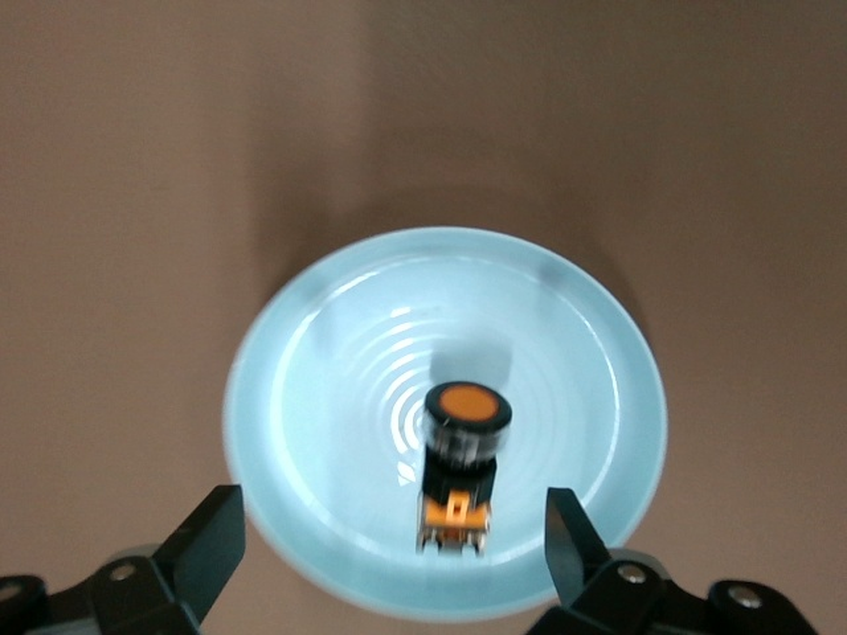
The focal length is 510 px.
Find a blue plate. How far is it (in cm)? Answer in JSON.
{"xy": [406, 311], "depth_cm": 21.1}
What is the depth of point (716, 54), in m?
0.188
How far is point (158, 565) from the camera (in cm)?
11.5
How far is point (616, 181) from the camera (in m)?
0.202
